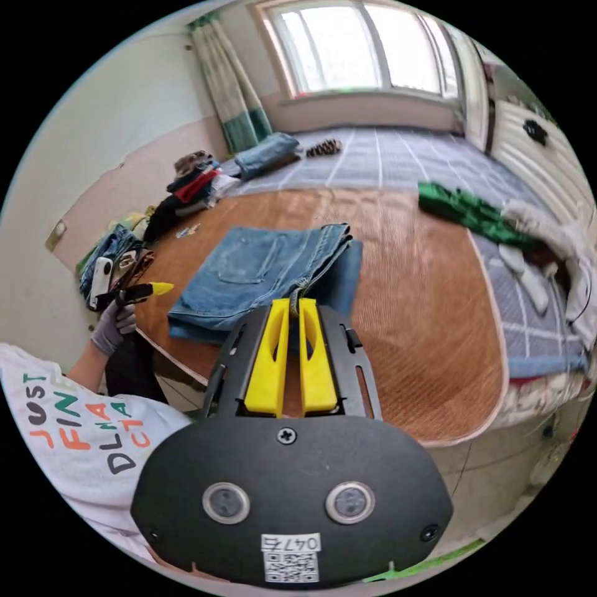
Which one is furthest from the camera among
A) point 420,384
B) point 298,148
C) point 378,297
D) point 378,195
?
point 298,148

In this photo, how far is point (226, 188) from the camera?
2.731 ft

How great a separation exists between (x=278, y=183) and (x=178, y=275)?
2.088 feet

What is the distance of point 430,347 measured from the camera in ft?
0.870

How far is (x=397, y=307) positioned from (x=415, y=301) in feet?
0.144

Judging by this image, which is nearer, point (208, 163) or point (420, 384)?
point (420, 384)

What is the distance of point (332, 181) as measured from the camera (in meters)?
0.657

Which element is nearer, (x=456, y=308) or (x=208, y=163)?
(x=456, y=308)

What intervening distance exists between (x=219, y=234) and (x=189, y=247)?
0.524ft

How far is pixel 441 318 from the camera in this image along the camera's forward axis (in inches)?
11.17

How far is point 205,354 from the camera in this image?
37.6cm

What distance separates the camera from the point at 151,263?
700 millimetres

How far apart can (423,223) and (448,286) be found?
233 mm

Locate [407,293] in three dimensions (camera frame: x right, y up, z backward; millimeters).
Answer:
(225, 22, -329)

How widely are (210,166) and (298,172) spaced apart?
19.46 inches

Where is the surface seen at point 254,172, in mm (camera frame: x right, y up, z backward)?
(-278, 779, -845)

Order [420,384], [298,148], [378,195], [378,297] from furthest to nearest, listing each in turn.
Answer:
[298,148], [378,195], [378,297], [420,384]

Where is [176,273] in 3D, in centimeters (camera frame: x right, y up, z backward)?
(-48.8, 11.9, -57.6)

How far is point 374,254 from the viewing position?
401 millimetres

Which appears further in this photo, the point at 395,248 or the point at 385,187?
the point at 385,187

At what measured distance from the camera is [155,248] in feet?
2.587

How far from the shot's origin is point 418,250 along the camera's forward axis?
375 millimetres

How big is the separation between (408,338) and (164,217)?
131.2 cm
